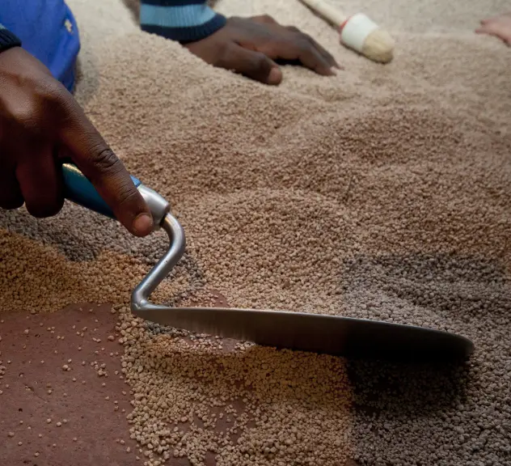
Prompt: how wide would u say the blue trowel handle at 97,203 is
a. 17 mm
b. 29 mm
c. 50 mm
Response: b. 29 mm

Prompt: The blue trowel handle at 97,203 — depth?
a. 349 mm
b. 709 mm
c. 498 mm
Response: c. 498 mm

